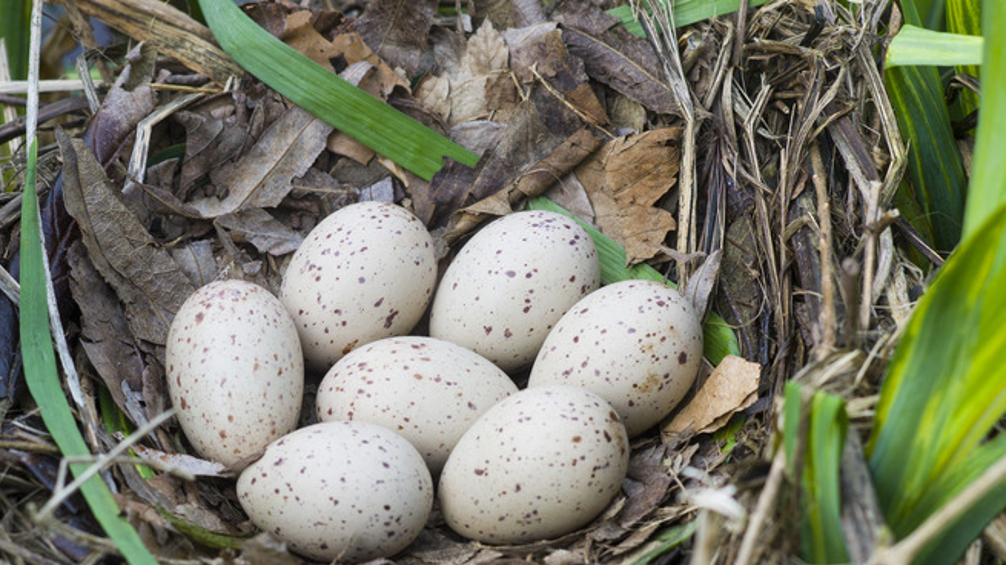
Input: Please report the distance between the lens and the green leaf at [62, 412].
Output: 26.1 centimetres
Input: farther from camera: the curled dry leaf at [633, 189] than the twig at [823, 254]?
Output: yep
Input: Please report the distance between the lens and the egg at [413, 390].
Output: 29.4 centimetres
